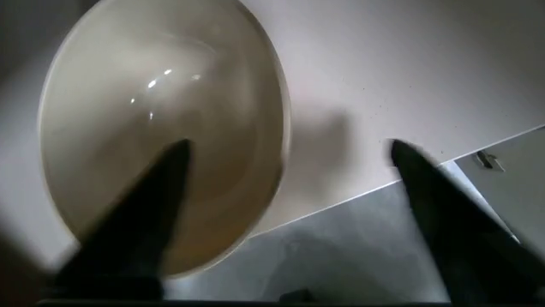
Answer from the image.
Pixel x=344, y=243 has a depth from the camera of 23.0 inches.
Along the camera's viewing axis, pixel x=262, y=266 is 24.9 inches out.
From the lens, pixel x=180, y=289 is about 27.3 inches away.
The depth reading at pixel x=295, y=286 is 24.0 inches.
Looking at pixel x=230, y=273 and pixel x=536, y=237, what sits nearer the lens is pixel x=536, y=237.
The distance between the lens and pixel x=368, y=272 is 22.4 inches.
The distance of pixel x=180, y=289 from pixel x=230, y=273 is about 5.9 inches.
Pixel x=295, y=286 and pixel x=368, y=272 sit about 6.3 inches from each other.
